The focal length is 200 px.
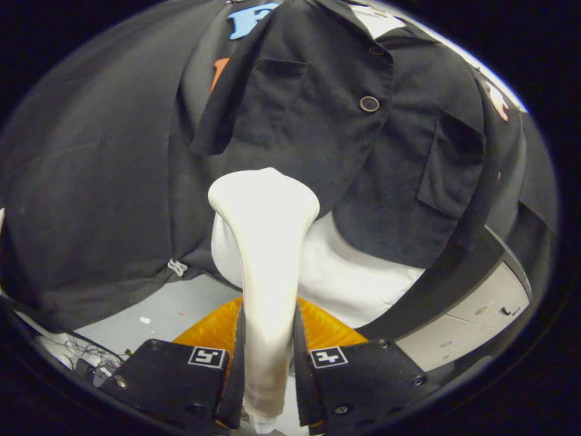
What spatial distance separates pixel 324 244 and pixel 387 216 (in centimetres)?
9.1

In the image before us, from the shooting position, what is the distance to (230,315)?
0.10m

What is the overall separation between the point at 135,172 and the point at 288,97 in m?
0.76

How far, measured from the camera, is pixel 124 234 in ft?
2.18

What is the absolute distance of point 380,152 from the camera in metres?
0.20

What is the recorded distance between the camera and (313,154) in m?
0.22

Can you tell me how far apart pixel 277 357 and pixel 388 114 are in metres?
0.29

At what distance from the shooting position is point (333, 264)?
25.2 cm

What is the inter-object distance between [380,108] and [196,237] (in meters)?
1.17

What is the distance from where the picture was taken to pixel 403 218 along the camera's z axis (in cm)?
21.7

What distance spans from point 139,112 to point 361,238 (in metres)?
0.87

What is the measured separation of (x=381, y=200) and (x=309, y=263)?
0.436ft

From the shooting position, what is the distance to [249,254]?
13.0 centimetres

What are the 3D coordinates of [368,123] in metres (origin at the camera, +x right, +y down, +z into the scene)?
(0.095, -0.127, 0.192)

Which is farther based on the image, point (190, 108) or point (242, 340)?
point (190, 108)

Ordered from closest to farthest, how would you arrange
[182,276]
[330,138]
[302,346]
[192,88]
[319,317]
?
[302,346] < [319,317] < [330,138] < [192,88] < [182,276]

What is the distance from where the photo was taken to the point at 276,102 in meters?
0.21

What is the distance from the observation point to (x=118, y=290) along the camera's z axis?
26.25 inches

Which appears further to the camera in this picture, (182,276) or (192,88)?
(182,276)

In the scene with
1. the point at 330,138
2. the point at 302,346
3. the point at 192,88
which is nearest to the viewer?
the point at 302,346

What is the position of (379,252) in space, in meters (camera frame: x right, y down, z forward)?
(0.116, 0.050, 0.229)

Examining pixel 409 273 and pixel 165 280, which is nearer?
pixel 409 273

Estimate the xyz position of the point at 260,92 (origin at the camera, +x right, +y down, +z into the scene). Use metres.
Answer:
(-0.036, -0.199, 0.214)
